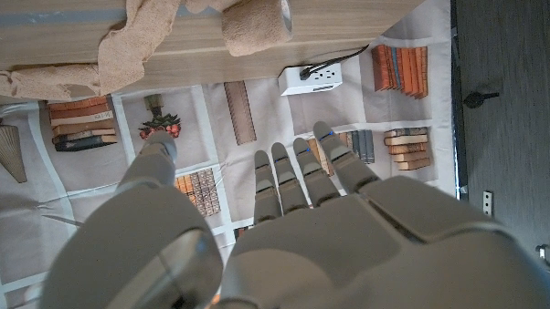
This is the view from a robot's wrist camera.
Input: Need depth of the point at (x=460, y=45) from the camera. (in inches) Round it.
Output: 51 in
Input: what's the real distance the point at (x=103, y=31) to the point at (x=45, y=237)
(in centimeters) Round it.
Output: 49 cm
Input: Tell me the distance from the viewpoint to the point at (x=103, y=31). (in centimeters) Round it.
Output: 25 cm
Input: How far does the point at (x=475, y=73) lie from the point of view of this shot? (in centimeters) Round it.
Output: 126 cm
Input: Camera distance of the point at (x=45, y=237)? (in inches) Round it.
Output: 17 in
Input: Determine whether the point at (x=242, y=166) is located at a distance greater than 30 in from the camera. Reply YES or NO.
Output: NO
